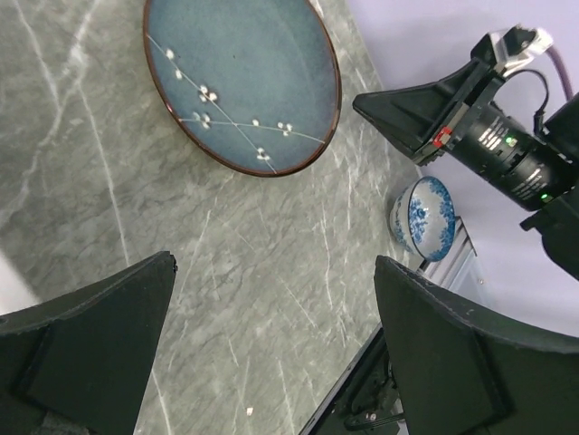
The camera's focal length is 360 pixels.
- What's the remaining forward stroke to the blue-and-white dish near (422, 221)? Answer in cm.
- Roughly 26.2 centimetres.
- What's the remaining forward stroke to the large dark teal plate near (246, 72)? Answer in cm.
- Roughly 25.3 centimetres.
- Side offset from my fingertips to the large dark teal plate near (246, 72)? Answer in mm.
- 39 millimetres left or so.
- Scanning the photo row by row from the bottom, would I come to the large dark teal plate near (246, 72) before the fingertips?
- No.
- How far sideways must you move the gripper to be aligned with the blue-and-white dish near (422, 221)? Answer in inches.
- Best guess: 8.2 inches right.
